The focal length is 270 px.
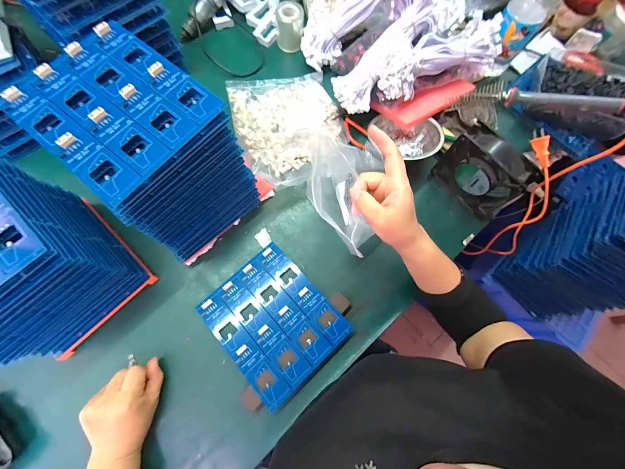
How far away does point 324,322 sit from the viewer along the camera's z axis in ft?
1.340

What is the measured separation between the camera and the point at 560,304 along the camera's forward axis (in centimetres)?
65.2

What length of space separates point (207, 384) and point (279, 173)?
35.8 centimetres

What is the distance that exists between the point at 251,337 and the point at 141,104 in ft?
1.095

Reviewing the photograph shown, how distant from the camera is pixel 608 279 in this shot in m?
0.515

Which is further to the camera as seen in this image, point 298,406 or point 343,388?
point 298,406

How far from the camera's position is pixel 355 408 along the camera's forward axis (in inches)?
10.07

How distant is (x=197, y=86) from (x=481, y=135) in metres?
0.398

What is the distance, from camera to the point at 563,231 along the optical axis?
61.4 centimetres

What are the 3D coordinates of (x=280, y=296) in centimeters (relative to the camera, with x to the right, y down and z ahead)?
(-5.1, 9.8, 42.5)

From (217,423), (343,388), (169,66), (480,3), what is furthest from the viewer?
(480,3)

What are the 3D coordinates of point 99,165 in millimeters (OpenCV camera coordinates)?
(-220, -71, 278)

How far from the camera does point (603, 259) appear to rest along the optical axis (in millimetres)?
504

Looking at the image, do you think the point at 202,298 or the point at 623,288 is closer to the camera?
the point at 202,298

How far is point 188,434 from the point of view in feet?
1.234

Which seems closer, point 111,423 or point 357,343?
point 111,423

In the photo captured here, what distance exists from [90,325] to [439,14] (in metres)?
0.749

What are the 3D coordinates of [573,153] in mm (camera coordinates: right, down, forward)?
(504, -157, 519)

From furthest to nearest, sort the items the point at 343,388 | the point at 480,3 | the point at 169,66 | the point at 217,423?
the point at 480,3 > the point at 217,423 > the point at 169,66 > the point at 343,388

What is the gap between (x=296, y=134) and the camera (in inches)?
19.96

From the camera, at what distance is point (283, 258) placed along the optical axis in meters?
0.448

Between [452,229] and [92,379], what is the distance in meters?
0.639

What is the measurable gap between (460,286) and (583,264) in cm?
37.0
